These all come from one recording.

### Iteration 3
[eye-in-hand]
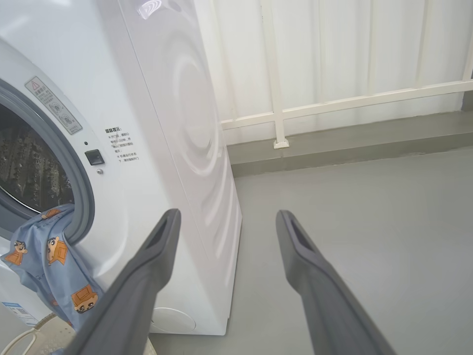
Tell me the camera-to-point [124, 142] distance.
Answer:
30.0 centimeters
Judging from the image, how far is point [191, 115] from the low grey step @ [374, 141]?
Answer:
93.8 centimeters
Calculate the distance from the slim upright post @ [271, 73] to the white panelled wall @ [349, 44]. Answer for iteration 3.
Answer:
33.2 centimeters

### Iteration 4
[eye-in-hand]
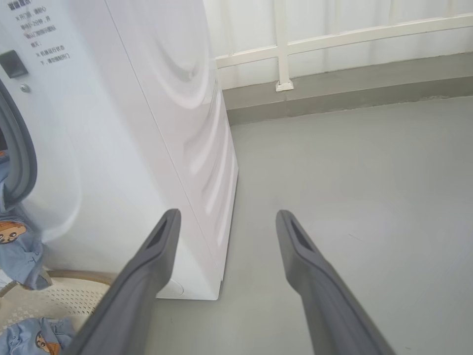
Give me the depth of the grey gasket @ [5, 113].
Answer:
24.7 centimeters
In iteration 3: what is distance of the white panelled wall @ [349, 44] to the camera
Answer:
105.9 centimeters
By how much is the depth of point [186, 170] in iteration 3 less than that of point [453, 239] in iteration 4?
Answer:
7.4 centimeters
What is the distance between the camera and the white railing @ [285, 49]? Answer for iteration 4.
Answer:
101.1 centimeters
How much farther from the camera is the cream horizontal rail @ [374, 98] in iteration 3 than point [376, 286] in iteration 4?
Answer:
69.2 centimeters
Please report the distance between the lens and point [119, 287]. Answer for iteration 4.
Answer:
6.5 centimeters
